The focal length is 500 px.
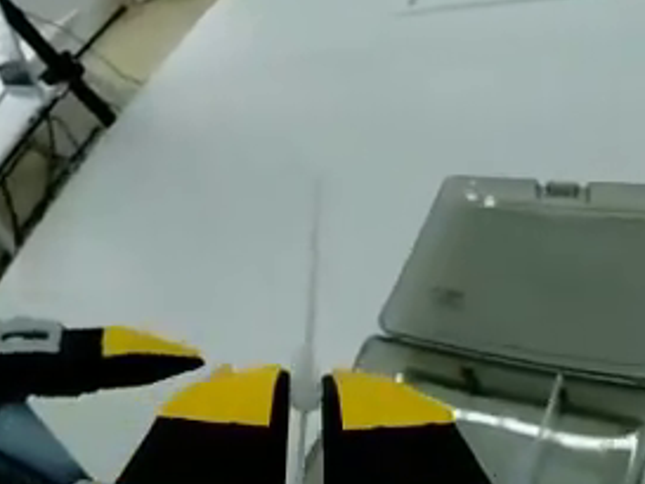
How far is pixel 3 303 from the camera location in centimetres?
60.3

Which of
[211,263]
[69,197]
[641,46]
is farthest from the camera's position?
[69,197]

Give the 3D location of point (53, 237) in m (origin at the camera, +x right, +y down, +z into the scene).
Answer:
(-0.376, 0.007, 0.634)

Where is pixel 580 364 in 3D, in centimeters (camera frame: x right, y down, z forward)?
(12.3, 6.4, 21.6)

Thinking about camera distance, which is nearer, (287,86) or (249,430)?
(249,430)

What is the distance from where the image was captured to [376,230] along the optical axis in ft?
1.206

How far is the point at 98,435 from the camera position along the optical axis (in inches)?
15.01

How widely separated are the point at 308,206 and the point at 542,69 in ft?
0.751

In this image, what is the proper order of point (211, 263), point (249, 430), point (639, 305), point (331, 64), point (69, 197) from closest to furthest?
point (249, 430)
point (639, 305)
point (211, 263)
point (331, 64)
point (69, 197)

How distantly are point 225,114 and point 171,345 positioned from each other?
16.02 inches

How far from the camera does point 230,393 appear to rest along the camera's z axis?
0.327 ft

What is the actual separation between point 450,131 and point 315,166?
0.412 feet

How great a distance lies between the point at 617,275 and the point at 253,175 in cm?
34.4

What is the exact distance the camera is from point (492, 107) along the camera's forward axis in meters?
0.376

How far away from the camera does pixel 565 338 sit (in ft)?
0.756

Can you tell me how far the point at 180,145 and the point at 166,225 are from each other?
13.4 centimetres

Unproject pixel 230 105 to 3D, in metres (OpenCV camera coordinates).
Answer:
(-0.114, -0.166, 0.590)

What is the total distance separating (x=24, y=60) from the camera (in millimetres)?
671

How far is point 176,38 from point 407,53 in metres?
3.091

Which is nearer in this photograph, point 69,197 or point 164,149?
point 164,149

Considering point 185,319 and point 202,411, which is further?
point 185,319

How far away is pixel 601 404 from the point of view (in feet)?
0.707

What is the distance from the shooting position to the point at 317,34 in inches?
23.08
